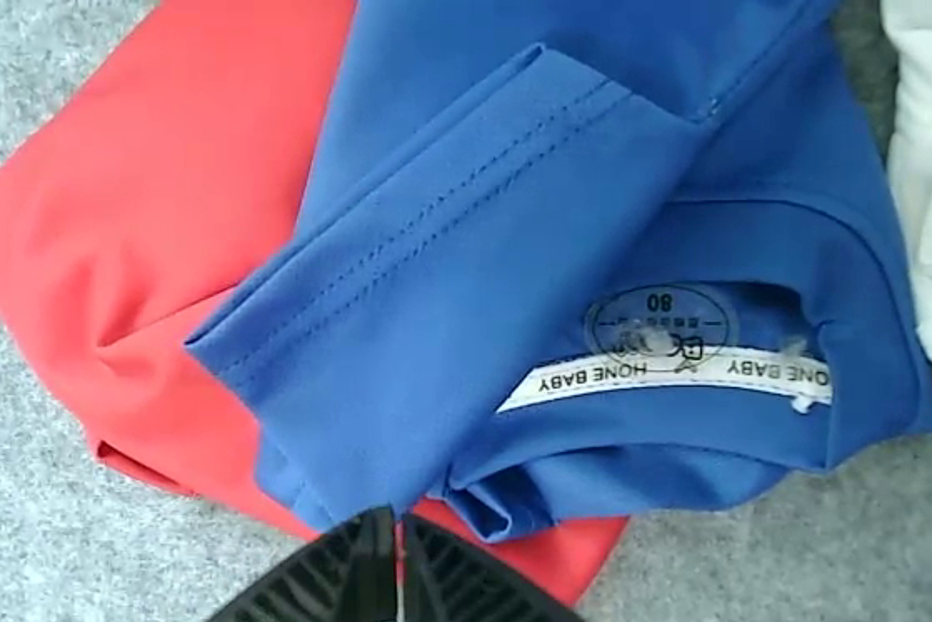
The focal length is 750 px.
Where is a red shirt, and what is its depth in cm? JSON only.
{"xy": [174, 219], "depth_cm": 19.4}
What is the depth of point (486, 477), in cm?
19.6
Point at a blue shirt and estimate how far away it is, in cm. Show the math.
Location: (574, 202)
Opposite edges: (259, 270), (904, 270)
Span in the image = 904 - 259 = 645 px
Actual span ≈ 14.9 cm
Depth = focal length * actual span / span in the image = 750 * 14.9 / 645 = 17.3 cm
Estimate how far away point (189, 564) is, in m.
0.24
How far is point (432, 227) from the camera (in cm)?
16.7
